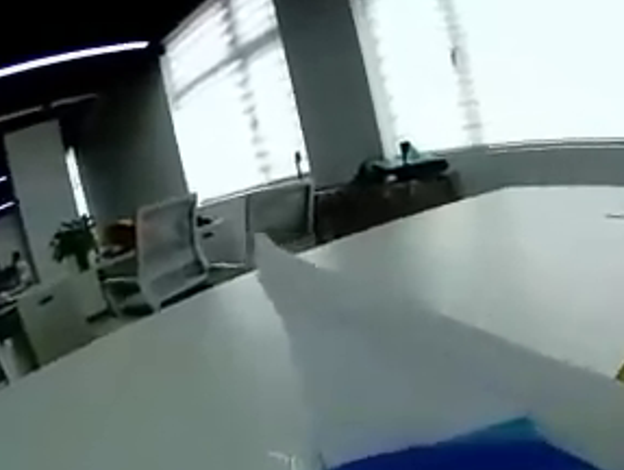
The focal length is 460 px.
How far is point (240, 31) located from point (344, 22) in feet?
3.807

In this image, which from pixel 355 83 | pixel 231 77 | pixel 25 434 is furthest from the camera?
pixel 231 77

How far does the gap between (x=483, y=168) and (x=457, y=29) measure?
78.5cm

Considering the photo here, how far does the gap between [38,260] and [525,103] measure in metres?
4.840

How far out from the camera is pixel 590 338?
0.317 m

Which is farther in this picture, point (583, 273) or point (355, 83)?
point (355, 83)

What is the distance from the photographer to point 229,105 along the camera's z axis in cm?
370.2

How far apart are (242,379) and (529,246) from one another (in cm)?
49.7

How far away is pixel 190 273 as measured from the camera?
2.569 m

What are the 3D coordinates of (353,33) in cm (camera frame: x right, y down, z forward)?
(21.3, -124.9, 260.5)

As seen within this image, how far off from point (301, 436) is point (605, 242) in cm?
59.1

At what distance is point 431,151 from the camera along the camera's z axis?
2442 mm

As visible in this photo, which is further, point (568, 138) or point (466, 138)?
point (466, 138)

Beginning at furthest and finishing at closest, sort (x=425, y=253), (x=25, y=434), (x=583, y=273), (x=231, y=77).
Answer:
(x=231, y=77), (x=425, y=253), (x=583, y=273), (x=25, y=434)

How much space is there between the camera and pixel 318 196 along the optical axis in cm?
261.6

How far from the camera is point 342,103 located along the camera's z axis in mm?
2779

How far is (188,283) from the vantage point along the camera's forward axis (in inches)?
99.29

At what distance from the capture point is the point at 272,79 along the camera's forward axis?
129.37 inches

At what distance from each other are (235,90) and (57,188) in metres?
2.709

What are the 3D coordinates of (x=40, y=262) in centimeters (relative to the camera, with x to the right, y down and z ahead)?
(-305.3, 9.6, 453.2)

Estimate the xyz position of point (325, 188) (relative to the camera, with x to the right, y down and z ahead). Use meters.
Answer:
(0.078, -0.300, 2.918)

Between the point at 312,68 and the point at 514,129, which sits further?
the point at 312,68

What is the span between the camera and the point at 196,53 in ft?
12.825
